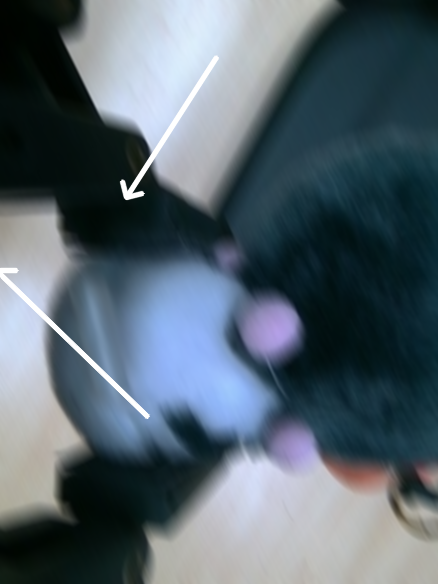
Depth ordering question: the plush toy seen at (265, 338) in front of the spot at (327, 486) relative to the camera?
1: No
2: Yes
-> 2
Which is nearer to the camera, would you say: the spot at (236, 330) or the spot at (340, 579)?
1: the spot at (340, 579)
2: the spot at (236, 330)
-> 2
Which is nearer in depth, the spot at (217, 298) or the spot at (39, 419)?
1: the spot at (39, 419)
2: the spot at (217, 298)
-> 2
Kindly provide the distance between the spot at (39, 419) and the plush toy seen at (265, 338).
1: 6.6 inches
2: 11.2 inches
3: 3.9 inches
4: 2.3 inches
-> 2
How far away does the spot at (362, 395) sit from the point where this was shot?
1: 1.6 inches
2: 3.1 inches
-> 2
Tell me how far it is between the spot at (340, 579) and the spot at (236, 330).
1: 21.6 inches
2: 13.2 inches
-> 2
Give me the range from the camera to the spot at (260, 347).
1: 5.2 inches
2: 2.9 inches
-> 2
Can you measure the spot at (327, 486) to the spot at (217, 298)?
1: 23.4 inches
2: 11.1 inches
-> 2
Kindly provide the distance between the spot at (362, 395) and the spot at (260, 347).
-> 0.9 inches
